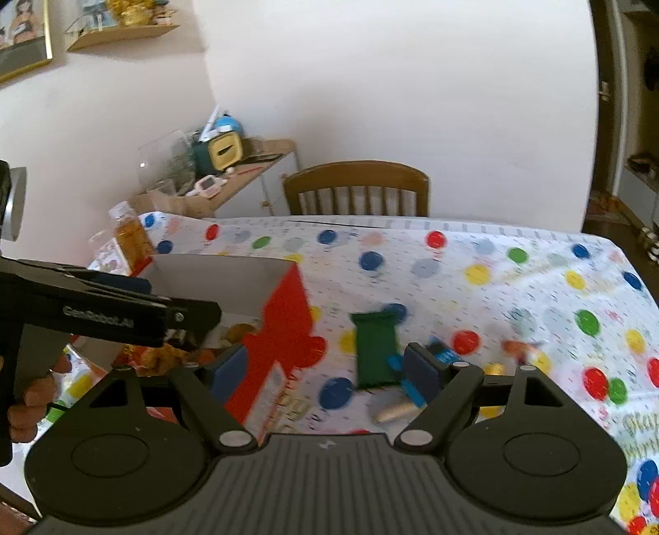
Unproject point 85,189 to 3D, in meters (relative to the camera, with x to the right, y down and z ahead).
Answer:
(-0.710, -0.252, 0.683)

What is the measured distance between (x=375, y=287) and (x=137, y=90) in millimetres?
1031

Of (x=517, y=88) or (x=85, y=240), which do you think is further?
(x=517, y=88)

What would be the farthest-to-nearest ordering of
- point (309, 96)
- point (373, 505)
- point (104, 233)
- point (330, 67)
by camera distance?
point (309, 96)
point (330, 67)
point (104, 233)
point (373, 505)

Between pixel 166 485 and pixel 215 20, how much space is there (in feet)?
4.874

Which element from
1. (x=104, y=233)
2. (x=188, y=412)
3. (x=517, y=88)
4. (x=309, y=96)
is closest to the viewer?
(x=188, y=412)

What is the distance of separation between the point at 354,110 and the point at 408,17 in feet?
1.418

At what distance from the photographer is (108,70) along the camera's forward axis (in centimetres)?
64.3

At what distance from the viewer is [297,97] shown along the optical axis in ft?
3.533

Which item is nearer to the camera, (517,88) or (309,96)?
(517,88)

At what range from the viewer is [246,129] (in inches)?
48.17

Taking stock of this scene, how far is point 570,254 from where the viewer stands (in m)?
0.420

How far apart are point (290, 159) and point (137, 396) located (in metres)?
1.232

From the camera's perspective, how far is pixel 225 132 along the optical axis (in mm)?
1036

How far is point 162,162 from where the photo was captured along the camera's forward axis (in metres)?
0.858

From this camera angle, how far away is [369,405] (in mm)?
303

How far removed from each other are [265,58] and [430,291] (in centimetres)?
112.7

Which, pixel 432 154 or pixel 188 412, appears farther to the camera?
pixel 432 154

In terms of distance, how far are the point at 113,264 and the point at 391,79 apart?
3.409ft

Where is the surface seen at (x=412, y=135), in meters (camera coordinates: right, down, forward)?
(0.323, -0.523, 1.043)

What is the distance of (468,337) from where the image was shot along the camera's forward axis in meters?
0.346

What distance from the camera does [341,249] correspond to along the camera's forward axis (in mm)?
552

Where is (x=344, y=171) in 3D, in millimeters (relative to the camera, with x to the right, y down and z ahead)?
(54, -302, 872)
